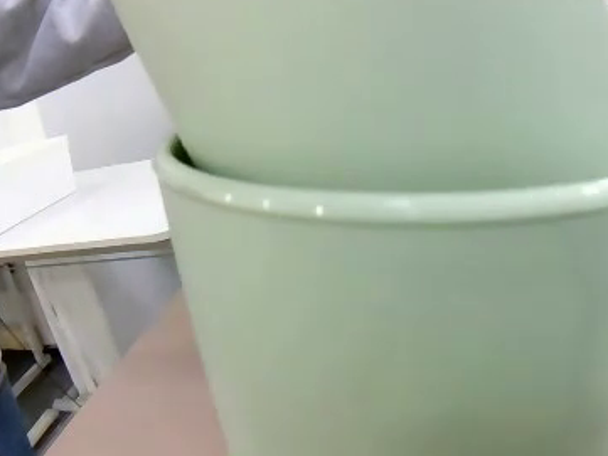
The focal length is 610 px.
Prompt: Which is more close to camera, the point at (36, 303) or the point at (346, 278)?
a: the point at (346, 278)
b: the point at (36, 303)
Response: a

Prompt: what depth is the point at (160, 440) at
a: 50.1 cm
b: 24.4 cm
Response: a

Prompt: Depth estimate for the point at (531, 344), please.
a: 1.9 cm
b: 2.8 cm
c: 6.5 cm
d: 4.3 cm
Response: c

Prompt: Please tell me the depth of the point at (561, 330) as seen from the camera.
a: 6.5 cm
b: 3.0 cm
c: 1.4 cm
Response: a

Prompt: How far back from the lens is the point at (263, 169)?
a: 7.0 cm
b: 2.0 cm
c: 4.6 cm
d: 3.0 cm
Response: a

